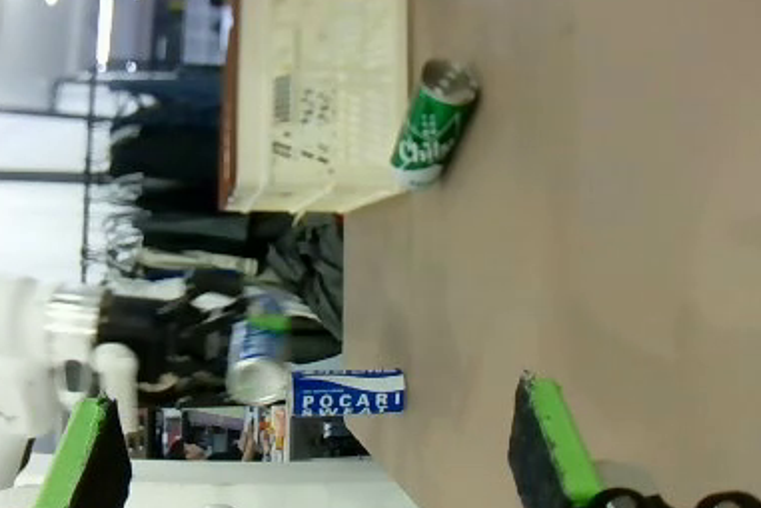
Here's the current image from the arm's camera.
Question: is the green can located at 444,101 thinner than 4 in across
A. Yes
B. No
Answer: A.

